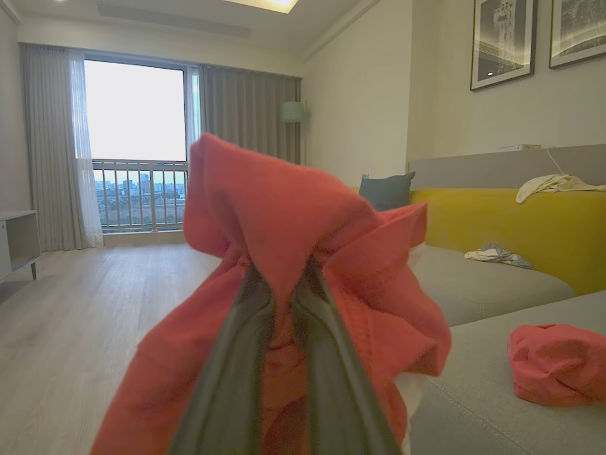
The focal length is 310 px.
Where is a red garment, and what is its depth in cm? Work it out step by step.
Location: (573, 365)
Edge pixels: (588, 331), (591, 402)
Apparent size = √((591 - 588)² + (402 - 331)²) = 71 px
Actual size ≈ 10.0 cm
Distance = focal length × actual size / apparent size = 310 × 10.0 / 71 = 43.7 cm
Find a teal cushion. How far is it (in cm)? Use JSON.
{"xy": [385, 191], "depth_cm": 205.5}
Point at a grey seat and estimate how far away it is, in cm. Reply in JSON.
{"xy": [472, 419], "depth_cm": 45.7}
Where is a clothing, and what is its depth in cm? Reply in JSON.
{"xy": [559, 182], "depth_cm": 133.6}
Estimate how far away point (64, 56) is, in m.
2.99
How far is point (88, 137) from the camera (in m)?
3.23
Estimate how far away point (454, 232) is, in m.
1.66
